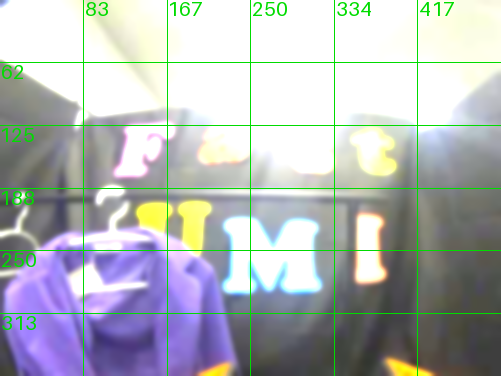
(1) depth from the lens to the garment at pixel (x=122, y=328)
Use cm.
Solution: 41.3
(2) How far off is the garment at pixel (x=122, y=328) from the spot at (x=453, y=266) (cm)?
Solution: 101.3
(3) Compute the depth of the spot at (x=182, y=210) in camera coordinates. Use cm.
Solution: 114.7
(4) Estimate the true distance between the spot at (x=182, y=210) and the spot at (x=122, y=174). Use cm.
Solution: 39.4
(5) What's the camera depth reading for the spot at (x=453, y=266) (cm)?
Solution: 75.6
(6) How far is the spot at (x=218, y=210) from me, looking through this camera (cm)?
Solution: 113.2
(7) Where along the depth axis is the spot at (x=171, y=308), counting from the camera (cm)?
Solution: 44.3
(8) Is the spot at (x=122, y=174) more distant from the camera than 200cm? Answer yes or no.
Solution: no
